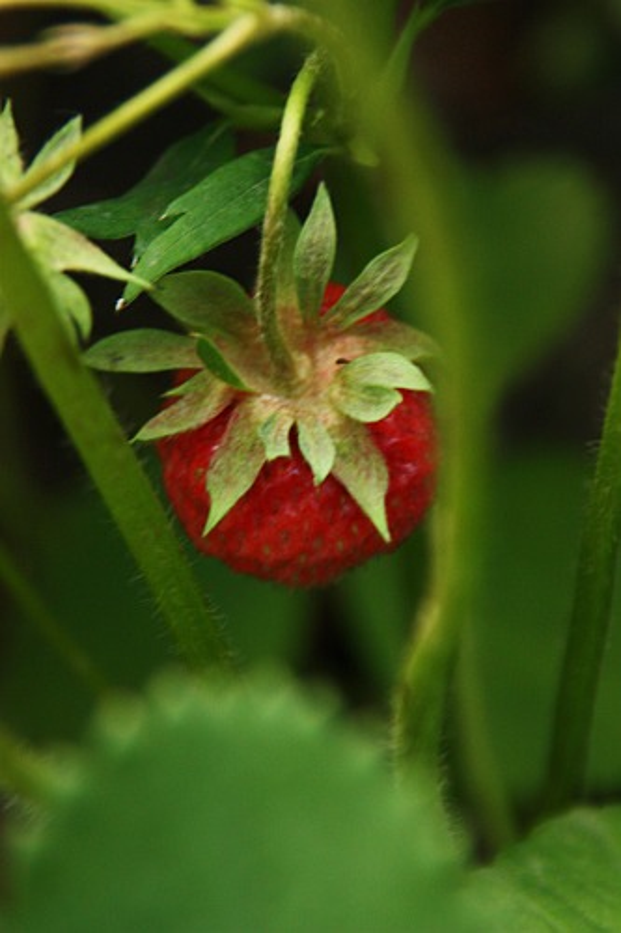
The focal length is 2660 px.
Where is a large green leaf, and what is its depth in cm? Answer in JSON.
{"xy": [217, 211], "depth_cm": 24.7}
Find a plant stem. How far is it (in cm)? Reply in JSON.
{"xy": [278, 217], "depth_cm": 22.6}
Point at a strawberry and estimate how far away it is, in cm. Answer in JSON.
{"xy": [295, 418], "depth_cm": 23.9}
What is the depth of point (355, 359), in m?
0.24
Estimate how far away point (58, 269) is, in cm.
22.2
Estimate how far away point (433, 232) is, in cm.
18.3
